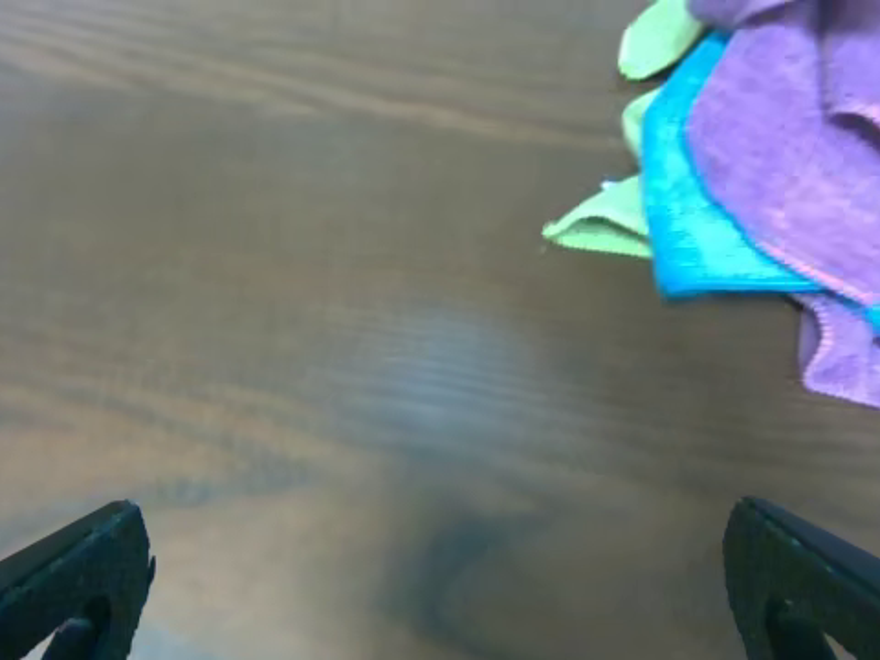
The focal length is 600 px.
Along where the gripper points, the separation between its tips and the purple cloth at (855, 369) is 131 mm.
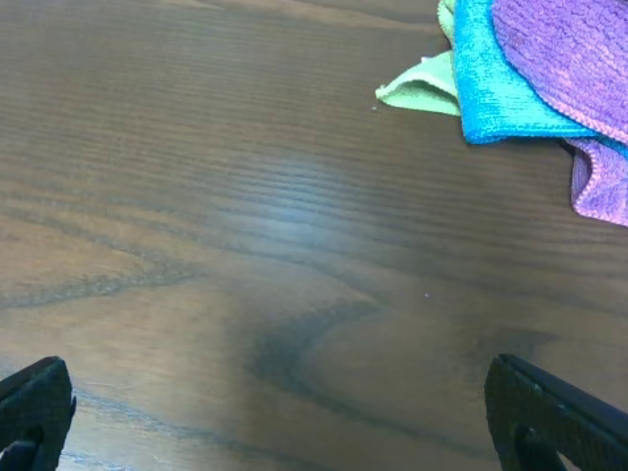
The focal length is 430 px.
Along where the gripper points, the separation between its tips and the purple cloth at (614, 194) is 132 mm.
